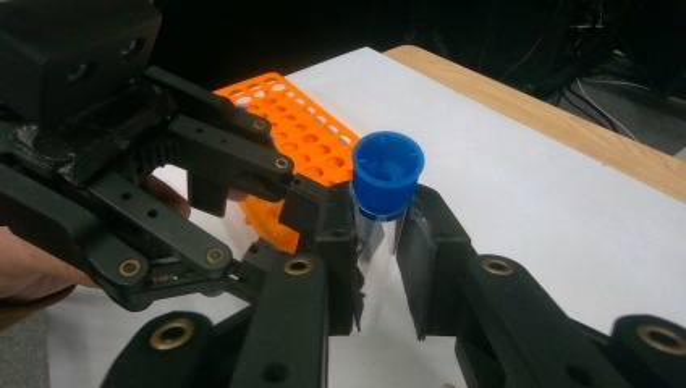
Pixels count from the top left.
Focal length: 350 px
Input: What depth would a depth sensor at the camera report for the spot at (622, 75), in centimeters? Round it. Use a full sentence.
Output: The depth of the spot at (622, 75) is 166 cm.
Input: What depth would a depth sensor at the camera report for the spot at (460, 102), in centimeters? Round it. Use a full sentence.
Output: The depth of the spot at (460, 102) is 46 cm.
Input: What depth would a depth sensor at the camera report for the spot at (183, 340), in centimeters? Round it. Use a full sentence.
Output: The depth of the spot at (183, 340) is 6 cm.
